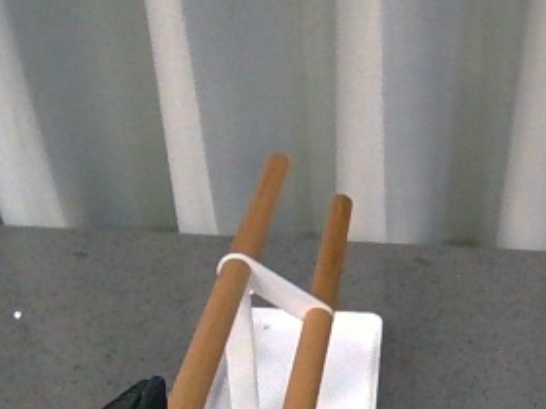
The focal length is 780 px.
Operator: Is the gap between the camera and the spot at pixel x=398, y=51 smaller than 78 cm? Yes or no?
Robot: yes
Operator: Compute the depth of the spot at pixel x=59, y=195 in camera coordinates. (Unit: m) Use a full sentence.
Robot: The distance from the camera to the spot at pixel x=59, y=195 is 0.713 m.
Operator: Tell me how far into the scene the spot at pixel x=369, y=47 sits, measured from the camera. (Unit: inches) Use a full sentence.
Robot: The spot at pixel x=369, y=47 lies at roughly 23.1 in from the camera.
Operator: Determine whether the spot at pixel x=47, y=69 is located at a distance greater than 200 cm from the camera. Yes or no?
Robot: no
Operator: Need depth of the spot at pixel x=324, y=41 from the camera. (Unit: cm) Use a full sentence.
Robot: The spot at pixel x=324, y=41 lies at roughly 63.3 cm from the camera.
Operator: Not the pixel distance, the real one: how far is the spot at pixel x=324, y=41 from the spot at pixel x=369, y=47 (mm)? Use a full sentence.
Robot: The spot at pixel x=324, y=41 and the spot at pixel x=369, y=47 sit about 57 mm from each other.
